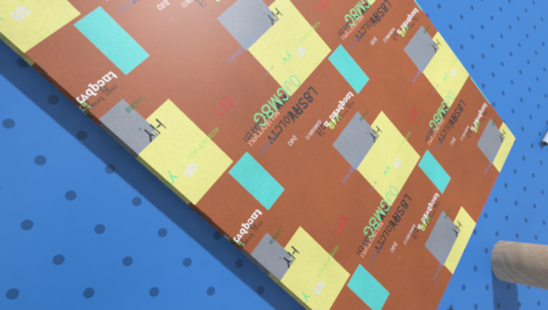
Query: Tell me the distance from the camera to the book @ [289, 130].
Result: Approximately 0.125 meters.
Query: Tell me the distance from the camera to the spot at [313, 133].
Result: Approximately 0.129 meters.
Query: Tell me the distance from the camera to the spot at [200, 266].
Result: Approximately 0.115 meters.
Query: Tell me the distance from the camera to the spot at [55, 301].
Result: Approximately 0.097 meters.
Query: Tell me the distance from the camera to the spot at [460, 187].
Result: Approximately 0.162 meters.
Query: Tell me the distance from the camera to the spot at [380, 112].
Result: Approximately 0.145 meters.
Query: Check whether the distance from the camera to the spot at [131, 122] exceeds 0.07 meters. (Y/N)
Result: Y.
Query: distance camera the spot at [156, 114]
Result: It's about 0.105 meters away.
